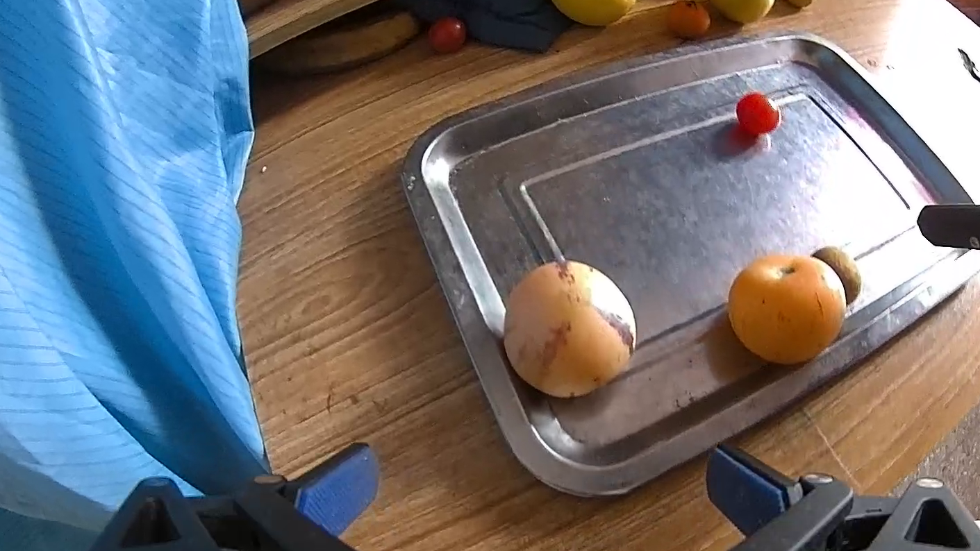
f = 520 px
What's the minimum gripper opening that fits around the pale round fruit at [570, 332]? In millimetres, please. around 47 millimetres
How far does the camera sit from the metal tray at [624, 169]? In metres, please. around 0.25 metres
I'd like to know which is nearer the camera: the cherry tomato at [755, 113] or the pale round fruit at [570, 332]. the pale round fruit
